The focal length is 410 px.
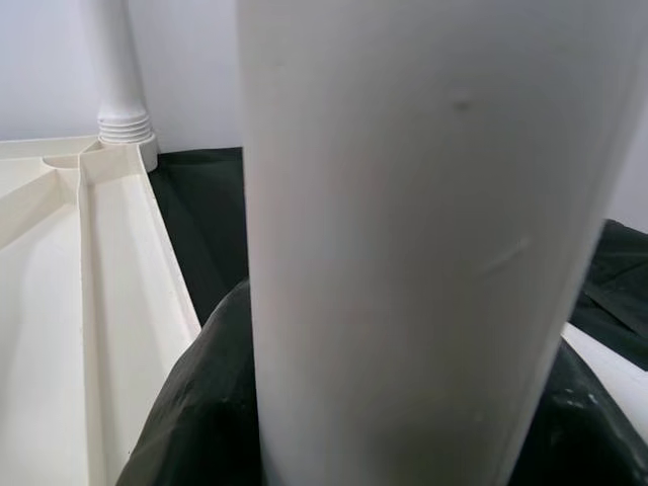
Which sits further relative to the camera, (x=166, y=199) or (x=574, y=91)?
(x=166, y=199)

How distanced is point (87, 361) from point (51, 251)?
14.3cm

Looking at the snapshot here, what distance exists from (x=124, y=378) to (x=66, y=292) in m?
0.115

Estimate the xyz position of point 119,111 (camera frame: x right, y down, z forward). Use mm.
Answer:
(-217, -135, 433)

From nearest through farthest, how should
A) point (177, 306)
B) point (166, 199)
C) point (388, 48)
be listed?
point (388, 48) → point (177, 306) → point (166, 199)

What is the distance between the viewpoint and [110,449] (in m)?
0.194

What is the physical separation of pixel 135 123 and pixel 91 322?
0.248 meters

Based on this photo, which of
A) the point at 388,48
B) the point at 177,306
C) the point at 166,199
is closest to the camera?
the point at 388,48

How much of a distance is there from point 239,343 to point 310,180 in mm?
29

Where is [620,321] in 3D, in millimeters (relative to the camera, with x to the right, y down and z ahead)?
(268, 75, 370)

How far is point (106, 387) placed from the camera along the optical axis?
0.228 m

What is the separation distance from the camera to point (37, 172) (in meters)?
0.436

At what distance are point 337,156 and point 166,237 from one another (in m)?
0.333

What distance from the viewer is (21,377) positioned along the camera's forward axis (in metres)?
0.236

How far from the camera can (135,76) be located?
42.2 centimetres

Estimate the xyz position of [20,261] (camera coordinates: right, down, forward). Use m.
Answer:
(-0.242, 0.018, 0.324)

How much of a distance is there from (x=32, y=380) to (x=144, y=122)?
0.978 feet

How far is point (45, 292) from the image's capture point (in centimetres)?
30.0

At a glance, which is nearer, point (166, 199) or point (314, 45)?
point (314, 45)

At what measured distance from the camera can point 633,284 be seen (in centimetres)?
42.5

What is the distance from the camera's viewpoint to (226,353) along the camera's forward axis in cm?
6.3

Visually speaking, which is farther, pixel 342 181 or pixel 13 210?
pixel 13 210

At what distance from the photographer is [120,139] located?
0.444m
